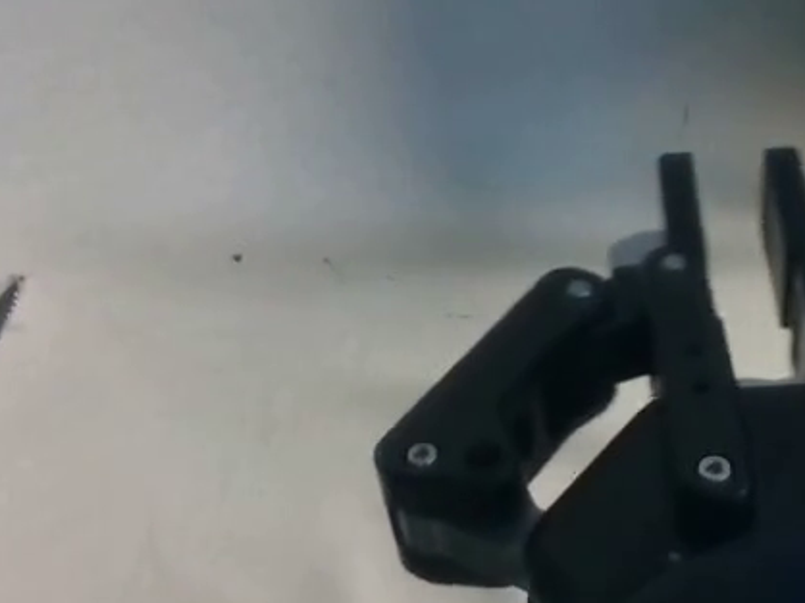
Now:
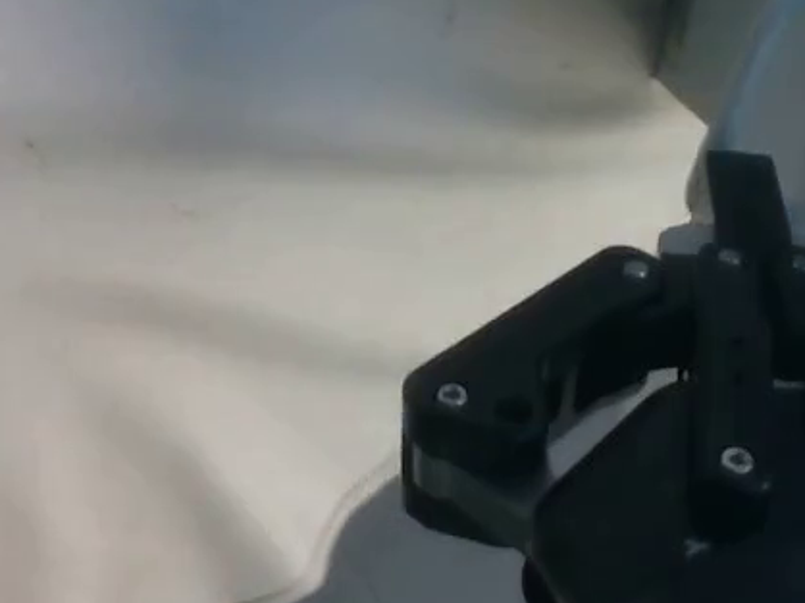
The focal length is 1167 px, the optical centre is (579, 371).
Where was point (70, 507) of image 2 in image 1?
[374, 595]
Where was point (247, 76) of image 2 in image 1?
[507, 185]
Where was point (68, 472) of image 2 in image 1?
[371, 561]
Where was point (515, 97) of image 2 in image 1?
[757, 184]
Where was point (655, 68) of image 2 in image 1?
out of view
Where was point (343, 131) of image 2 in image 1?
[596, 229]
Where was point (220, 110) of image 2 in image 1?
[485, 218]
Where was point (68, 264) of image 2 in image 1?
[363, 366]
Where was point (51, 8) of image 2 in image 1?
[340, 139]
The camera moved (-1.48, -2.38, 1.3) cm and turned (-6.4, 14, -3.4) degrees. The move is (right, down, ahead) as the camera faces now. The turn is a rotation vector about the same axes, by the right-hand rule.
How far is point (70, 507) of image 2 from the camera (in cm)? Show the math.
In image 1: (374, 595)
Lens distortion: small
Without the rotation = (374, 595) rotated by (6.4, -14, 3.4) degrees = (56, 452)
Shift in y = 452 - 507 = -55 px
Pixels from centre = 452 - 371 = 81 px
Depth = (focal length * move down - pixels from centre * move ahead) / shift = (1167 * (-2.38) - 81 * 1.3) / (-55) = (-2777.46 - 105.3) / (-55) = -2882.76 / (-55) = 52.4 cm
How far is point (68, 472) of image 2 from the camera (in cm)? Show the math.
In image 1: (371, 561)
Lens distortion: small
Without the rotation = (371, 561) rotated by (6.4, -14, 3.4) degrees = (53, 416)
Shift in y = 416 - 472 = -56 px
Pixels from centre = 416 - 371 = 45 px
Depth = (focal length * move down - pixels from centre * move ahead) / shift = (1167 * (-2.38) - 45 * 1.3) / (-56) = (-2777.46 - 58.5) / (-56) = -2835.96 / (-56) = 50.6 cm
